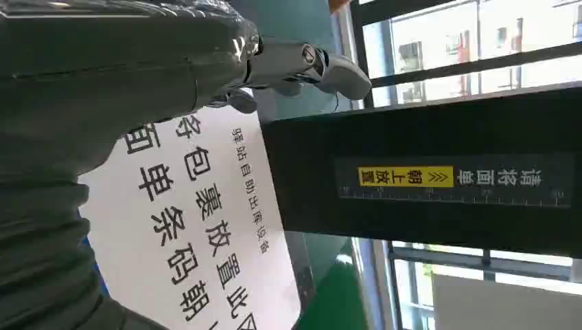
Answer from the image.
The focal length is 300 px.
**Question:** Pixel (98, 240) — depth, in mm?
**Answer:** 198 millimeters

